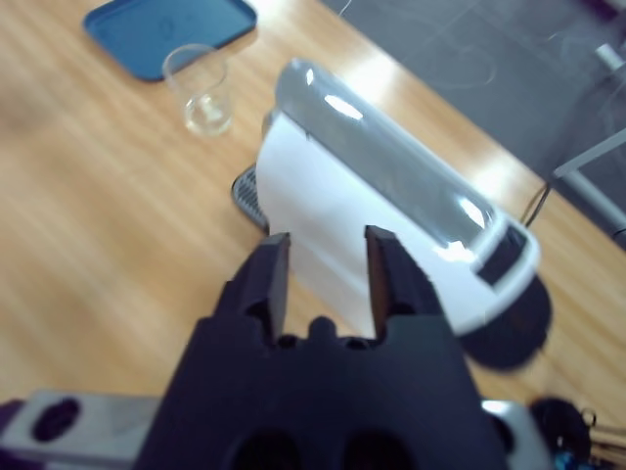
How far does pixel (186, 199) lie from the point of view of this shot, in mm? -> Around 381 mm.
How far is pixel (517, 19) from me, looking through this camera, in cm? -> Around 194.7 cm.
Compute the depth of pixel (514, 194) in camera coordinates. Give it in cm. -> Around 48.6 cm.
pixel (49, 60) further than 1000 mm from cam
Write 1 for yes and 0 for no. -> 0
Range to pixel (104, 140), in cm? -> Around 38.3 cm.
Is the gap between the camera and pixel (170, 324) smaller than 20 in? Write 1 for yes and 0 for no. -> 1
